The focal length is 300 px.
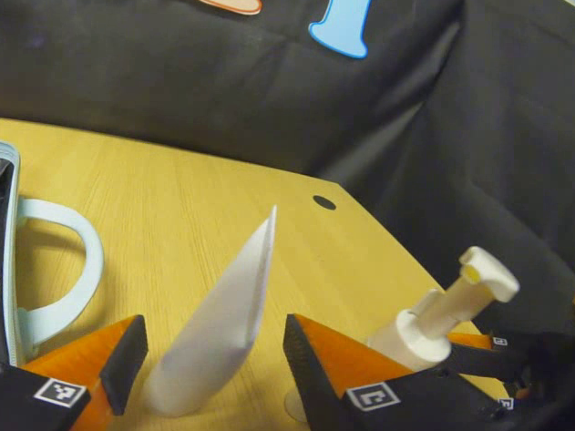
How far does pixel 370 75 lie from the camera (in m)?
0.60

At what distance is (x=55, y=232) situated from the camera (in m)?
0.22

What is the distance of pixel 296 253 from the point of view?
40.2cm

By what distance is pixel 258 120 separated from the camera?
57.4 centimetres

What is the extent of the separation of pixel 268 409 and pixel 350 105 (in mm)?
665

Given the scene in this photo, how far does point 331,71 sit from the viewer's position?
55.9 cm

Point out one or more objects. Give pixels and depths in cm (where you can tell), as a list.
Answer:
- white tube (222, 319)
- pale handle (67, 269): 19.8 cm

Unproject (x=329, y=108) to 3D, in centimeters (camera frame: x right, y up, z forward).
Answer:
(10.4, 26.8, 61.6)

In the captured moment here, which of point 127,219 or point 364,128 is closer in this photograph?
point 127,219

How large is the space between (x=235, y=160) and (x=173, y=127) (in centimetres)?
16.2

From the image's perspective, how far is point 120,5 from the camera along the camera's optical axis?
1.011 feet

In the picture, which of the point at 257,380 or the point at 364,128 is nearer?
the point at 257,380

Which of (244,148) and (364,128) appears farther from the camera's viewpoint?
(364,128)

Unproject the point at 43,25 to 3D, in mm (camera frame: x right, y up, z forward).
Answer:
(-394, 379, 260)

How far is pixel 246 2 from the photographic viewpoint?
0.40m

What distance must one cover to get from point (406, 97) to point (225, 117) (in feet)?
1.65

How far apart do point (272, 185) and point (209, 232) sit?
262 millimetres

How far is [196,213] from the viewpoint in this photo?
37.7 cm
